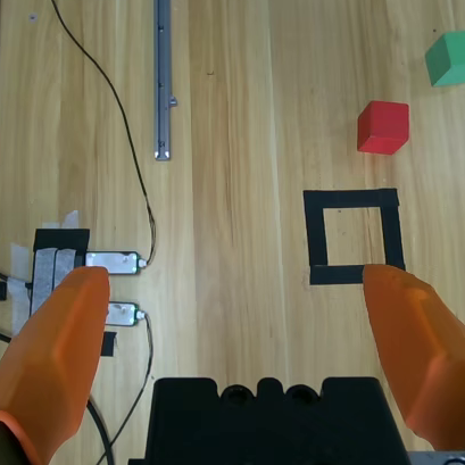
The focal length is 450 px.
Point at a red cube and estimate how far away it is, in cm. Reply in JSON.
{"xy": [382, 121], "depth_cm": 45.2}
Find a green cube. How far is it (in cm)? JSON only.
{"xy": [455, 58], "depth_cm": 46.3}
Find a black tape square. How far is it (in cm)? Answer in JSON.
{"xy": [316, 200], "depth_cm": 47.9}
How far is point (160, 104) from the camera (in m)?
0.47
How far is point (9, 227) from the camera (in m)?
0.46
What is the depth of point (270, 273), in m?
0.47
